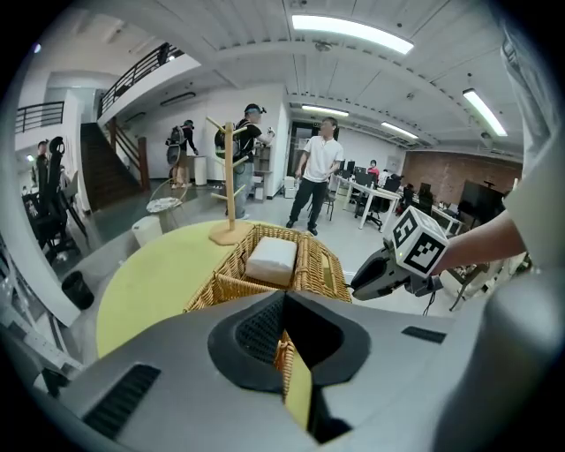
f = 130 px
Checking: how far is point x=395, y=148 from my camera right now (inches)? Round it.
Close to 154 inches.

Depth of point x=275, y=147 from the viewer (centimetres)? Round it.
Looks like 280 centimetres.

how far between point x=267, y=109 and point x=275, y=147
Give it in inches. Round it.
They're about 36 inches apart.

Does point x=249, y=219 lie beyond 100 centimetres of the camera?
Yes

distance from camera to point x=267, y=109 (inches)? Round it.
That's 96 inches.

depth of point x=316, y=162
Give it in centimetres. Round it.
Maybe 162 centimetres.

